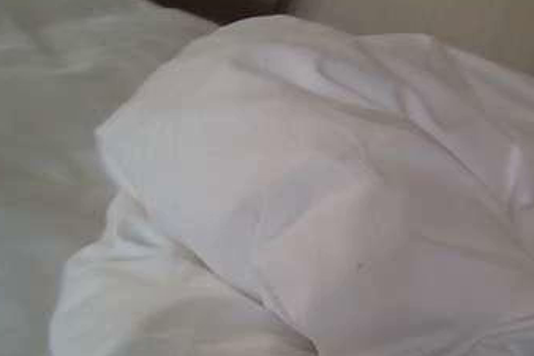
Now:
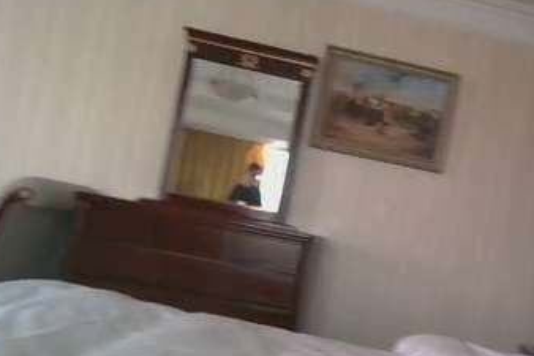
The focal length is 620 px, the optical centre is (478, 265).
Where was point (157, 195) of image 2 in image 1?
out of view
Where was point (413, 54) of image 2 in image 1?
out of view
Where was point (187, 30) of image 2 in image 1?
out of view
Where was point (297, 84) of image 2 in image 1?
out of view
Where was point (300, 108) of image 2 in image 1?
out of view
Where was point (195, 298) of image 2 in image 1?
[161, 0]
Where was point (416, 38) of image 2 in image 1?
out of view
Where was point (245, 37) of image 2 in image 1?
out of view
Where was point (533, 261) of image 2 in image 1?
out of view
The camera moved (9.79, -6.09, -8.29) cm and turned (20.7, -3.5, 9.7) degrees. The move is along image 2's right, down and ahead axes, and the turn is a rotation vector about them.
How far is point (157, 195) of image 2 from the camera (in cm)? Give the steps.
Same point in image 1: out of view, so can't triangulate
Depth ~ 353.7 cm
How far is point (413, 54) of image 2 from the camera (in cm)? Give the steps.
Same point in image 1: out of view, so can't triangulate
Depth ~ 375.5 cm
